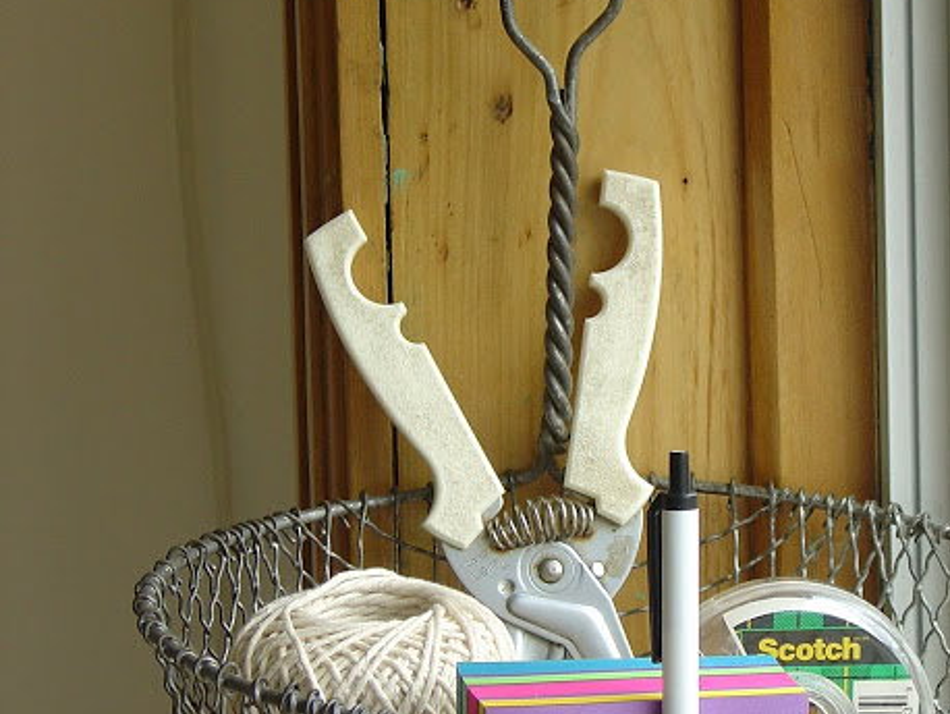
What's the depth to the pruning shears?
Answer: 72.0 cm
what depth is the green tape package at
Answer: 66.8 cm
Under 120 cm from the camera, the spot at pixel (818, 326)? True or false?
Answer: True
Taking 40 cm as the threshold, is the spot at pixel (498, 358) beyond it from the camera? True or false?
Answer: True
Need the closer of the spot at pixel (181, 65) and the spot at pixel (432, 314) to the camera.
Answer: The spot at pixel (432, 314)
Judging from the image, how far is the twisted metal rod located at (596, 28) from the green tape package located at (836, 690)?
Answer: 20.2 cm
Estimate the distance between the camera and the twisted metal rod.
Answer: 72.3 cm
